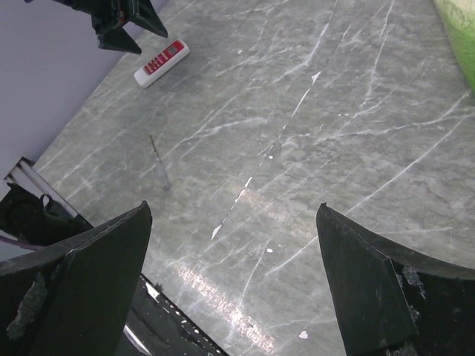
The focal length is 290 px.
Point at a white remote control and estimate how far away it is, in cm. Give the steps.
Position in the image: (177, 51)
Edges: (138, 82), (185, 44)
Size in the image = sqrt((185 - 138)^2 + (82 - 44)^2) = 60 px
Real size ≈ 13.1 cm
Distance from the camera = focal length * real size / size in the image = 290 * 13.1 / 60 = 63.3 cm
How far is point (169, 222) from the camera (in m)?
0.467
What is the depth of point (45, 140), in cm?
70.7
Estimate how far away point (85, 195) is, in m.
0.564
